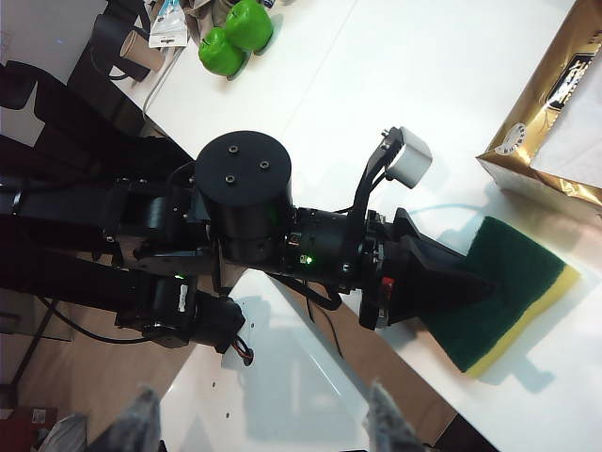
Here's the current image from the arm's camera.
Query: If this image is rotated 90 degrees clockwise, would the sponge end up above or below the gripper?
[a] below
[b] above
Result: a
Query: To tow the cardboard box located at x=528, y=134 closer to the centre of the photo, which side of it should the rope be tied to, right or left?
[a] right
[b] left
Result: b
